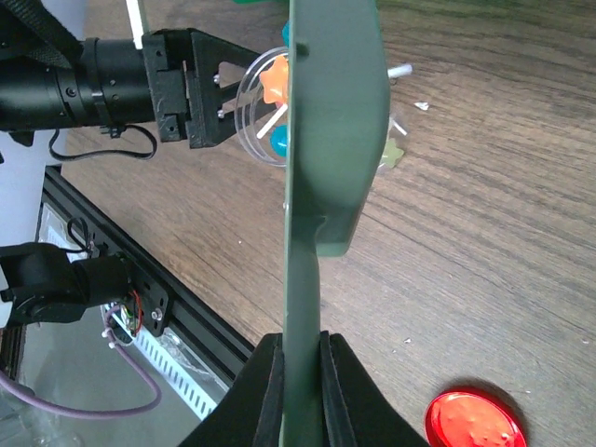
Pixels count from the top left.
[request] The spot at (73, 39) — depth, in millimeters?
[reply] Its depth is about 219 mm.
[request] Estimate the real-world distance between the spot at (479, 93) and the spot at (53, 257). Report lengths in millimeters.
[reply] roughly 449 mm
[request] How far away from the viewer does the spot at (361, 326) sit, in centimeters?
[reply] Roughly 30.4 cm.
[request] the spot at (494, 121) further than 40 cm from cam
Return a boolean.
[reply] False
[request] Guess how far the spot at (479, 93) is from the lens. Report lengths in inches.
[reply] About 9.6 in.
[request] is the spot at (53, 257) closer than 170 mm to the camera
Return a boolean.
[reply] False
